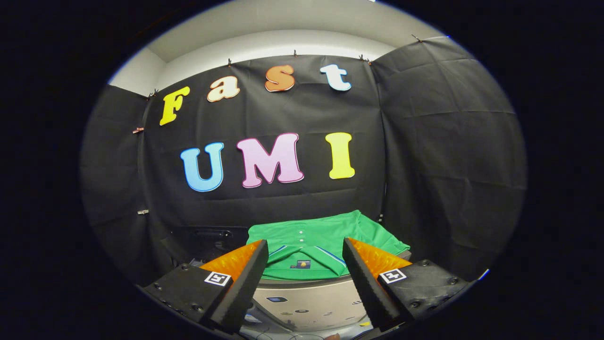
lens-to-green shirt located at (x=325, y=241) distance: 33.2 cm
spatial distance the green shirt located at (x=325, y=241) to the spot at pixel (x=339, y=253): 6.3 cm
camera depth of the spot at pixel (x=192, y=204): 76.5 cm
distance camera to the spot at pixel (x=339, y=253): 27.3 cm
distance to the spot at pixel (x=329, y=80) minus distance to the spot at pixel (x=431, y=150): 25.8 cm
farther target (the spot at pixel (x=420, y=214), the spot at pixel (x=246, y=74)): the spot at pixel (x=246, y=74)
